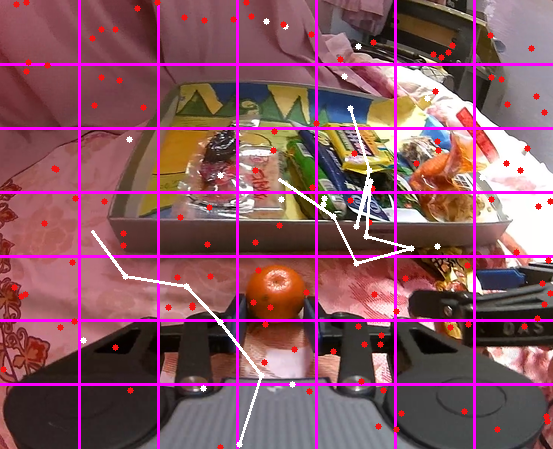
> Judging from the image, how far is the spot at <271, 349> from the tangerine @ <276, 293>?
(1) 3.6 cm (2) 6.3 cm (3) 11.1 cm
(1)
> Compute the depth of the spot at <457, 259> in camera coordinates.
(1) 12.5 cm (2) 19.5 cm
(2)
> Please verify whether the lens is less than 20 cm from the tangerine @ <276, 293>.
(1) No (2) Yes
(2)
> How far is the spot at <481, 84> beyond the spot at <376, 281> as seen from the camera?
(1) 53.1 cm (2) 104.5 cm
(2)
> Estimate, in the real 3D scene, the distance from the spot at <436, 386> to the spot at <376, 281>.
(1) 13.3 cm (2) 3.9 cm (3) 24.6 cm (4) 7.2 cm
(1)
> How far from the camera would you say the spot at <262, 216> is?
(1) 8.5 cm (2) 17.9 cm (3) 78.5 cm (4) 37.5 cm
(2)
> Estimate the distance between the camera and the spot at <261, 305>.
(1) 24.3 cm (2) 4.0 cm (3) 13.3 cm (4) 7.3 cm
(3)
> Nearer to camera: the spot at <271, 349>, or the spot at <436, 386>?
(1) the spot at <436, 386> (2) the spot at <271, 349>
(1)
